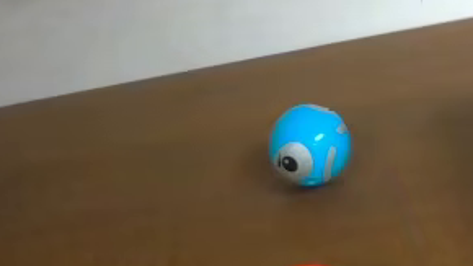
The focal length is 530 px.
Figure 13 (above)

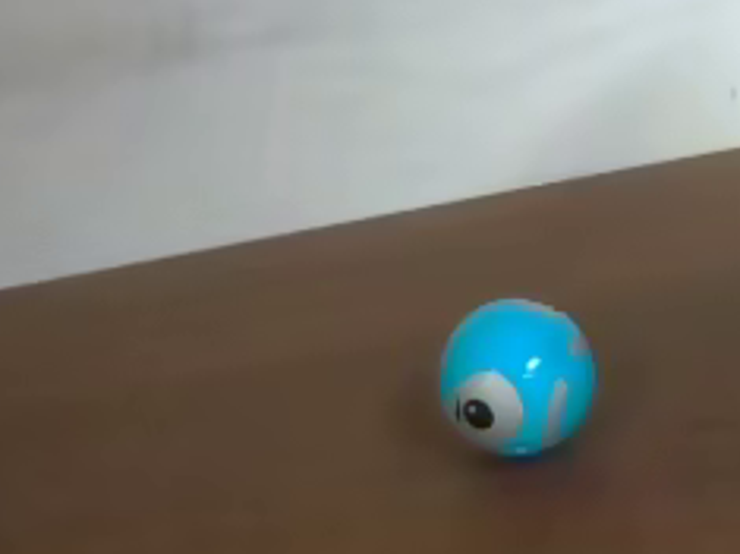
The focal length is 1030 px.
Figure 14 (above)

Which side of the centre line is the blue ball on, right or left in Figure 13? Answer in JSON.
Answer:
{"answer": "right"}
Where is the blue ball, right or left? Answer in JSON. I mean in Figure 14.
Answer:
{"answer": "right"}
